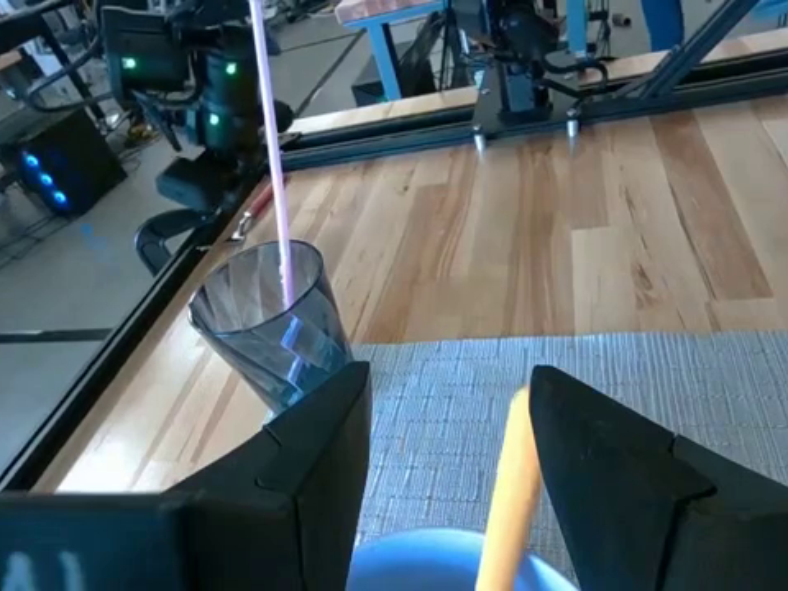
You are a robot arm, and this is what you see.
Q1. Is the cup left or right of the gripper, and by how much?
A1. 9.4 centimetres to the left

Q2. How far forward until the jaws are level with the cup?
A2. 20.1 centimetres

